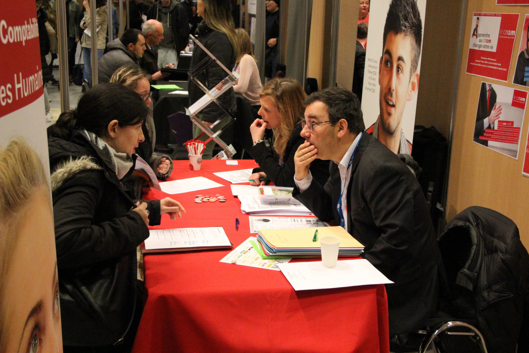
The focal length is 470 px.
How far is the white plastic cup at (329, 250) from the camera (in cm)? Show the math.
Endpoints: (329, 235), (329, 268)
True size ≈ 10.2 cm
Size in the image = 268 - 235 = 33 px
Distance = focal length · true size / size in the image = 470 · 10.2 / 33 = 145.3 cm
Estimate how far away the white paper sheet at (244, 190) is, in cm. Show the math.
Endpoints: (231, 190), (258, 190)
True size ≈ 14.0 cm
Size in the image = 258 - 231 = 27 px
Distance = focal length · true size / size in the image = 470 · 14.0 / 27 = 243.7 cm
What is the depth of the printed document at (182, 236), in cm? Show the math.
Endpoints: (144, 240), (227, 236)
True size ≈ 31.3 cm
Size in the image = √((227 - 144)² + (240 - 236)²) = 83 px
Distance = focal length · true size / size in the image = 470 · 31.3 / 83 = 177.2 cm
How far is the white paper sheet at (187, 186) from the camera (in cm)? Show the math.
Endpoints: (161, 190), (216, 182)
True size ≈ 30.3 cm
Size in the image = √((216 - 161)² + (190 - 182)²) = 56 px
Distance = focal length · true size / size in the image = 470 · 30.3 / 56 = 254.3 cm
